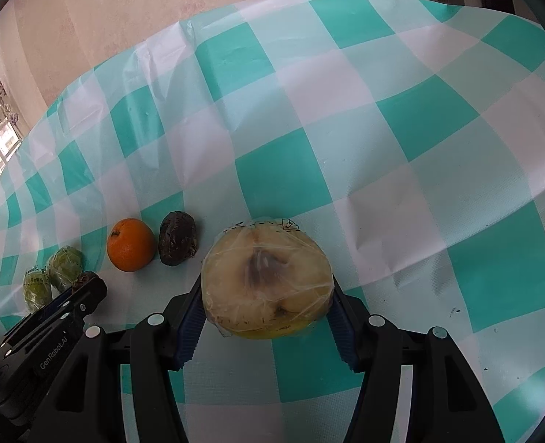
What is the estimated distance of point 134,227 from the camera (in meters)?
0.155

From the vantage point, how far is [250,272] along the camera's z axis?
9.9 cm

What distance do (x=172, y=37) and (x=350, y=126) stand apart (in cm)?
17.7

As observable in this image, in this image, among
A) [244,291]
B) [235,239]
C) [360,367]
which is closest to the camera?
[360,367]

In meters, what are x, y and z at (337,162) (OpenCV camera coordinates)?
(0.043, -0.039, 0.143)

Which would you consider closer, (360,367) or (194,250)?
(360,367)

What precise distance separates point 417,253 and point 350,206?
5.3 centimetres

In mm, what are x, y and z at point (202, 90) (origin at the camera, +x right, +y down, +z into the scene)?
(-58, -111, 161)

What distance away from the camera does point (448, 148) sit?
0.091 metres

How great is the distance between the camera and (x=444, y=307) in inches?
3.59

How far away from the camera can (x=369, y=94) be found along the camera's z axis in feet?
0.435

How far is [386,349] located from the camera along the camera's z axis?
5.9 centimetres

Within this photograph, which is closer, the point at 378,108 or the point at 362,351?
the point at 362,351

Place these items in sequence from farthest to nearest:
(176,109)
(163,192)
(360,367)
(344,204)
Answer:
(163,192), (176,109), (344,204), (360,367)

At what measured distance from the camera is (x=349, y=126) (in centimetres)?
13.8

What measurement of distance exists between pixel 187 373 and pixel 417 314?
0.449 feet

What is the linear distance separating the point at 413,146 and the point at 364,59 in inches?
3.32

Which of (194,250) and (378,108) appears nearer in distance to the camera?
(378,108)

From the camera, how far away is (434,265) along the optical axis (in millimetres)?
97

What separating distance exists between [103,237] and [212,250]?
181mm

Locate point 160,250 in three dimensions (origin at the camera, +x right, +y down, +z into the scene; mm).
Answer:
(-84, 22, 153)

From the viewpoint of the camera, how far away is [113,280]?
0.540 ft

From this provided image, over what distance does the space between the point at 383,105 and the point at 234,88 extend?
11.5 cm
